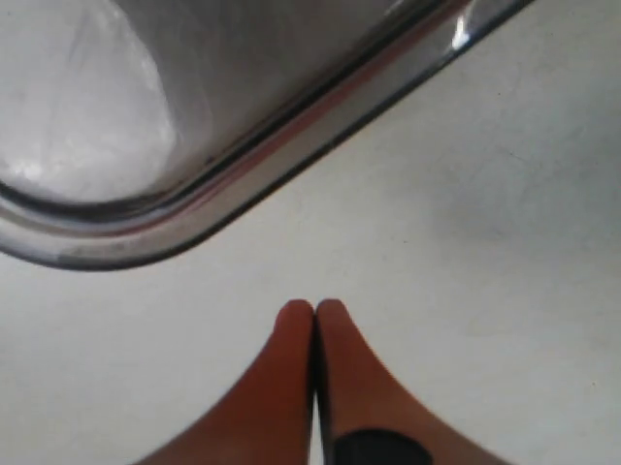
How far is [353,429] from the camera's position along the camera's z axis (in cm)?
6.6

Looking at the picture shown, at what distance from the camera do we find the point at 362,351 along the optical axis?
9.1 centimetres

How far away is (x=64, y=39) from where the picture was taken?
159mm

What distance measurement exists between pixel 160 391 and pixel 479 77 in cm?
17.3

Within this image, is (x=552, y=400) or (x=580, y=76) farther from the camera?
(x=552, y=400)

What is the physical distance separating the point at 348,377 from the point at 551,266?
0.134 metres

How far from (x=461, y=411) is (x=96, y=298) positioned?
155 mm

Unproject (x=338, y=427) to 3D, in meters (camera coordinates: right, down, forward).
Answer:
(0.004, 0.030, 0.067)

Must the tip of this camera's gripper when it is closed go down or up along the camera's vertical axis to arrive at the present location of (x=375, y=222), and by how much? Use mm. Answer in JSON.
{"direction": "up", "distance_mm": 28}

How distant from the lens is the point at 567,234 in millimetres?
180

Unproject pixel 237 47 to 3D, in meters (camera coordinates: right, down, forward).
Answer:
(-0.024, -0.055, 0.161)

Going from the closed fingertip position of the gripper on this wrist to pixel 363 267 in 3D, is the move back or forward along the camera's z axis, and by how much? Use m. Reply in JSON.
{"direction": "forward", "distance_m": 0.064}

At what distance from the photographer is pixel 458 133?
16.9cm

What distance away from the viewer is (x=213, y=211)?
17.7 cm

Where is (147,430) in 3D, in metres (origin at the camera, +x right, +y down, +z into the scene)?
(-0.068, 0.093, 0.203)

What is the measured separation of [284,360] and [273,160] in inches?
3.80

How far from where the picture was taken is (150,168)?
172mm

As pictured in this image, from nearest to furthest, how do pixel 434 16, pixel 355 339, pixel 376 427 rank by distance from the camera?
pixel 376 427 → pixel 355 339 → pixel 434 16

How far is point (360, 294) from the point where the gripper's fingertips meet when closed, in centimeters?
7.0

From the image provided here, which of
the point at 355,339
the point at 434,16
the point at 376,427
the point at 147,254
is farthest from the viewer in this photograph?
the point at 147,254

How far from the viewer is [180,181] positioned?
174mm

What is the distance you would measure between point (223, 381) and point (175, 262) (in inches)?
2.16

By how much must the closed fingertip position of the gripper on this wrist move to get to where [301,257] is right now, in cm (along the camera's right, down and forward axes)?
(-0.5, -1.4, 6.2)

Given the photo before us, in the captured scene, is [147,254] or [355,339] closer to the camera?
[355,339]

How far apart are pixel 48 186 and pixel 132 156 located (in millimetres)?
33

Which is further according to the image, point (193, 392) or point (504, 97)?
point (193, 392)

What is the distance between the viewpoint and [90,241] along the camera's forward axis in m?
0.179
